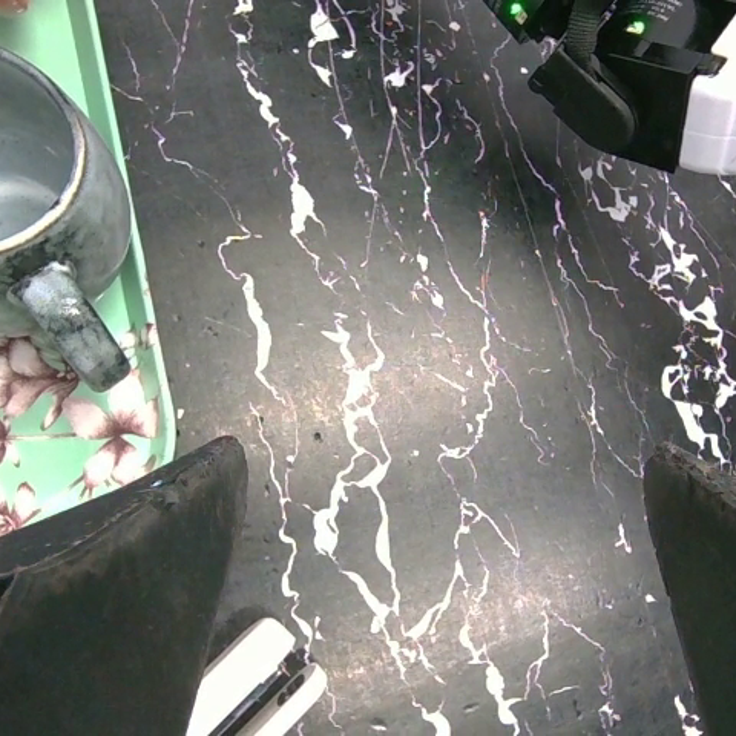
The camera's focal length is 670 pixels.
To extend this photo's scene beyond the handle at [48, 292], continuing away from the gripper, should I add canvas on the left or right edge? Answer in JSON.
Answer:
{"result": "left"}
Of two statements, 'the handle is left of the centre' and 'the handle is right of the centre', which is true, the second or the first? Answer in JSON.
Answer:
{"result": "the first"}
